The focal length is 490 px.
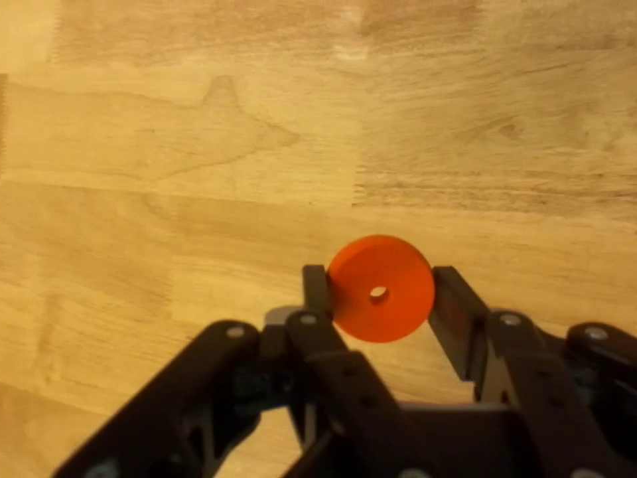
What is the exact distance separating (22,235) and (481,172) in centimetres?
31.5

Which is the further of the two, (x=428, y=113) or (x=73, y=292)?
(x=73, y=292)

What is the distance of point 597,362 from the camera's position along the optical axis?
11.6cm

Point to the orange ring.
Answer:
(381, 318)

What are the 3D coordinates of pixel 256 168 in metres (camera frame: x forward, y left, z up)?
(0.275, 0.035, 0.040)

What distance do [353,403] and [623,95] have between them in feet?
0.643

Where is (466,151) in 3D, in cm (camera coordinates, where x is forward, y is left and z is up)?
(23.6, -7.0, 4.2)

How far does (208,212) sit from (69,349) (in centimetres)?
15.2

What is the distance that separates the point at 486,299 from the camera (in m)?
0.236

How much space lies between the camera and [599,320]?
0.723 feet

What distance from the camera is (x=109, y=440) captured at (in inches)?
3.25

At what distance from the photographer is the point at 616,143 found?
8.46 inches

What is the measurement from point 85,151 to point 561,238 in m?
0.288

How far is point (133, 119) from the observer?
0.304m

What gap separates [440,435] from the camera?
0.293 ft

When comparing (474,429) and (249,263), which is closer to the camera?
(474,429)

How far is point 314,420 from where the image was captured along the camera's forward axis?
104 millimetres

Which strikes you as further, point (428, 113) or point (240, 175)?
point (240, 175)
